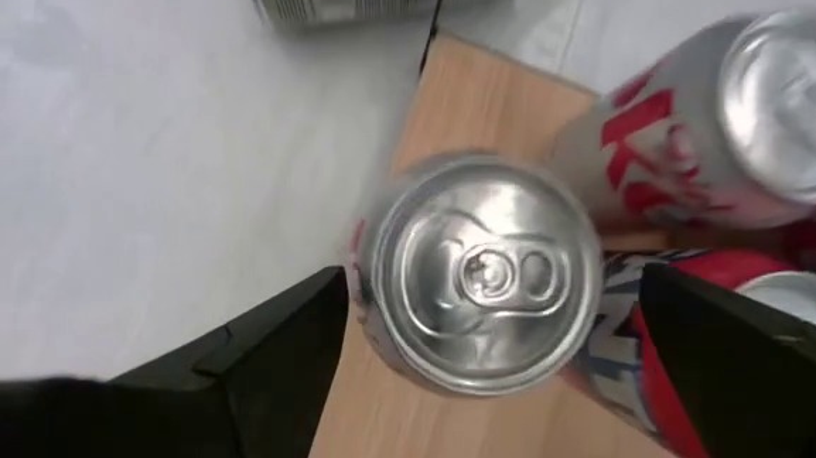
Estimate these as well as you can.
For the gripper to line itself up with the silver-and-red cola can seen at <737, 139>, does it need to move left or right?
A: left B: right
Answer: B
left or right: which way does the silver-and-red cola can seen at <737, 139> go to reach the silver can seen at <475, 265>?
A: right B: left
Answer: B
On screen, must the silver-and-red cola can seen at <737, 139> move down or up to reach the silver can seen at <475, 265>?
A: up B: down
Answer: B
